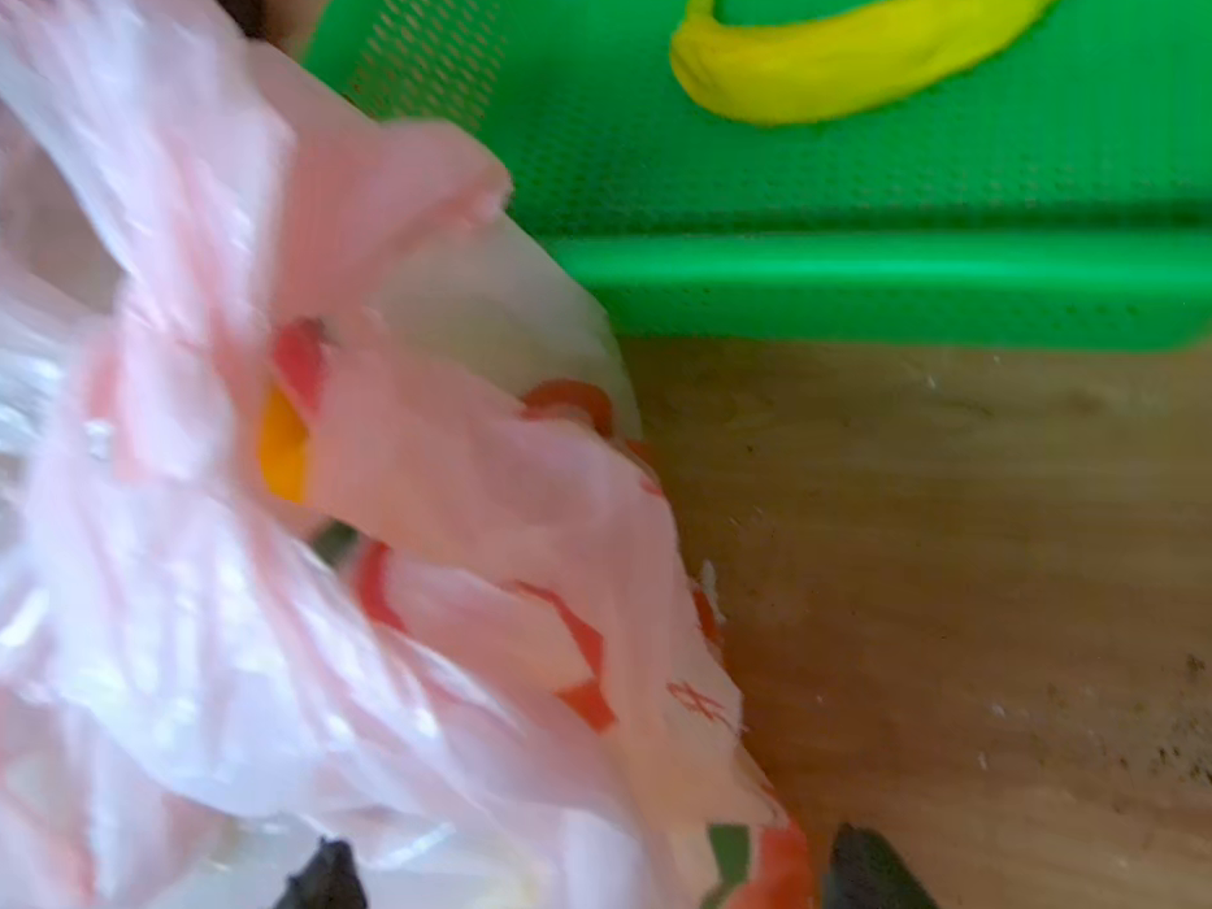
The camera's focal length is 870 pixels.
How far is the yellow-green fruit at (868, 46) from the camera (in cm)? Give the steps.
Real size ≈ 13.9 cm
Edge pixels: (670, 61), (1019, 36)
Apparent size = √((1019 − 670)² + (61 − 36)²) = 350 px
Depth = focal length × real size ÷ apparent size = 870 × 13.9 ÷ 350 = 34.6 cm
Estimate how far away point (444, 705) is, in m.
0.13
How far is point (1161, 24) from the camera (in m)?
0.32
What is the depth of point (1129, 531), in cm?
25.7
